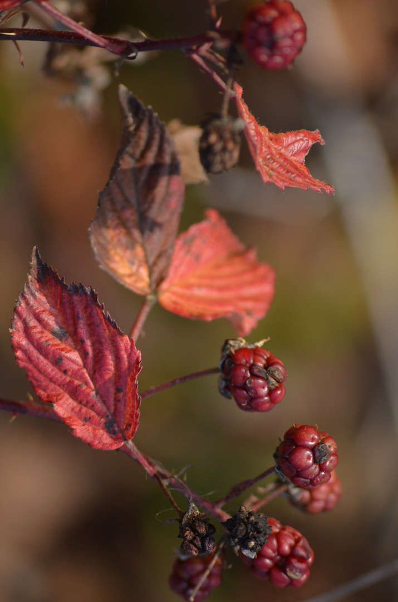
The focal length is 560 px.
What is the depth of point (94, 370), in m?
0.095
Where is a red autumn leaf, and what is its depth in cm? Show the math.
Pixel: (140, 203)
Edge pixels: (134, 291), (138, 100)
Apparent size = sqrt((138 - 134)^2 + (291 - 100)^2) = 191 px
Real size ≈ 3.5 cm
Depth = focal length * real size / apparent size = 560 * 3.5 / 191 = 10.3 cm
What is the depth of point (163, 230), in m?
0.105
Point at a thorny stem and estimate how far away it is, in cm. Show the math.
Pixel: (173, 481)
Edge pixels: (122, 445), (226, 519)
Apparent size = sqrt((226 - 122)^2 + (519 - 445)^2) = 128 px
Real size ≈ 2.2 cm
Depth = focal length * real size / apparent size = 560 * 2.2 / 128 = 9.6 cm
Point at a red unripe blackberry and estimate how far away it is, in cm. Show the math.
Pixel: (251, 375)
Edge pixels: (225, 341), (274, 405)
Apparent size = sqrt((274 - 225)^2 + (405 - 341)^2) = 81 px
Real size ≈ 1.3 cm
Depth = focal length * real size / apparent size = 560 * 1.3 / 81 = 9.0 cm
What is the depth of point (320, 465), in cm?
8.9
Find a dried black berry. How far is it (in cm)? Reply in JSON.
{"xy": [220, 144], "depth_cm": 8.0}
